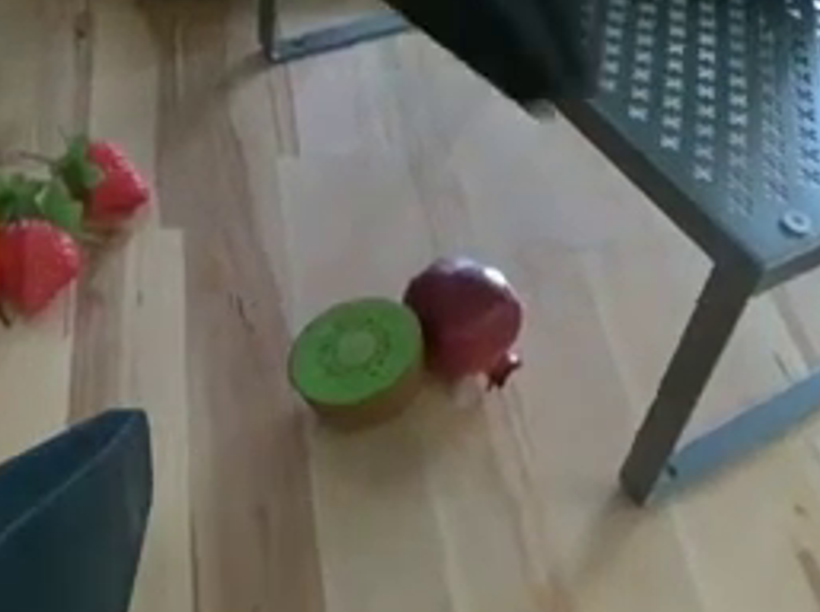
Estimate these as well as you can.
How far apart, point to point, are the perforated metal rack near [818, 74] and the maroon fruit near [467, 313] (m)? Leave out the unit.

0.154

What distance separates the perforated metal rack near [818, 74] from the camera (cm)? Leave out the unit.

36.5

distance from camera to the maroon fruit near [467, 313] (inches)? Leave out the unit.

15.6

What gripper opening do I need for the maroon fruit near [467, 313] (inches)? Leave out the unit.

1.5

